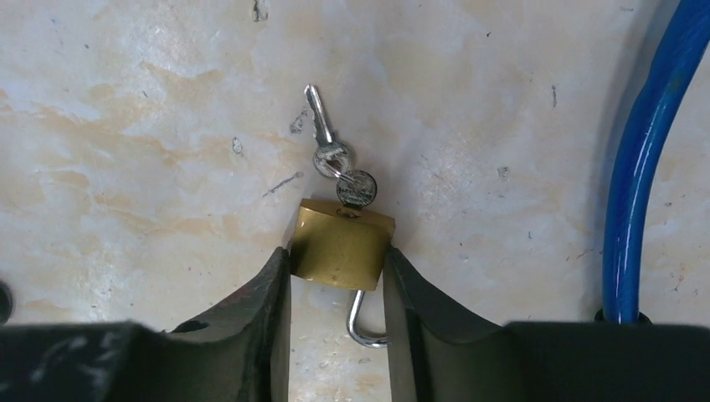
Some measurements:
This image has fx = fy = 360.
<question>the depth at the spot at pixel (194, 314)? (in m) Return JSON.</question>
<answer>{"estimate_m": 0.166}</answer>
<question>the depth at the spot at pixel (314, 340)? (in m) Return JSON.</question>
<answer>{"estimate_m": 0.170}</answer>
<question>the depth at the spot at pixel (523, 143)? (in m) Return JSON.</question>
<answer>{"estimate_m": 0.134}</answer>
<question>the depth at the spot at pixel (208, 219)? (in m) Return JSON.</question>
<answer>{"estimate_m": 0.147}</answer>
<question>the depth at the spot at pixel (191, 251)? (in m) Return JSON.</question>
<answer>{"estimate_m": 0.153}</answer>
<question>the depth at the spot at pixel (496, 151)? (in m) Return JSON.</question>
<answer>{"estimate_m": 0.135}</answer>
